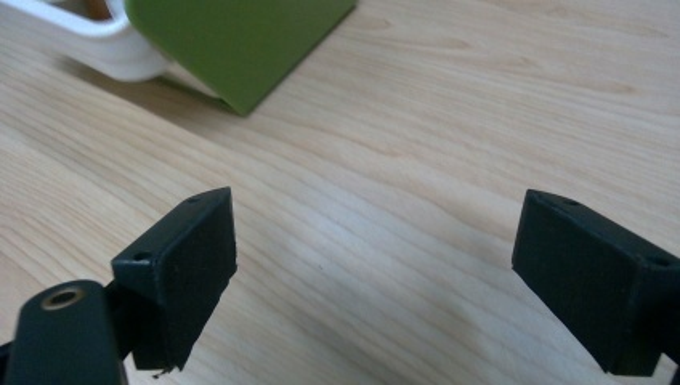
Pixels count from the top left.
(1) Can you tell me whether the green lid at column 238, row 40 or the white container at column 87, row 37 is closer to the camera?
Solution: The white container.
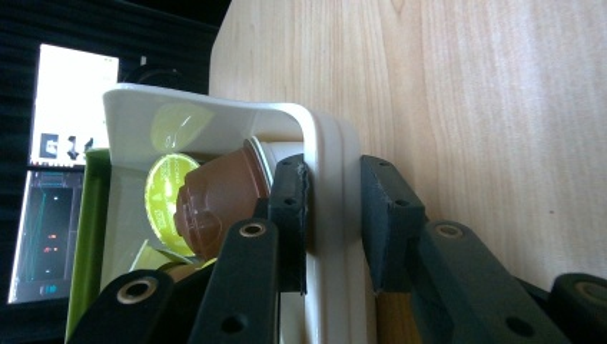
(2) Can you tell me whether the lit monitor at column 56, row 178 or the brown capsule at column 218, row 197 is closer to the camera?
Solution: The brown capsule.
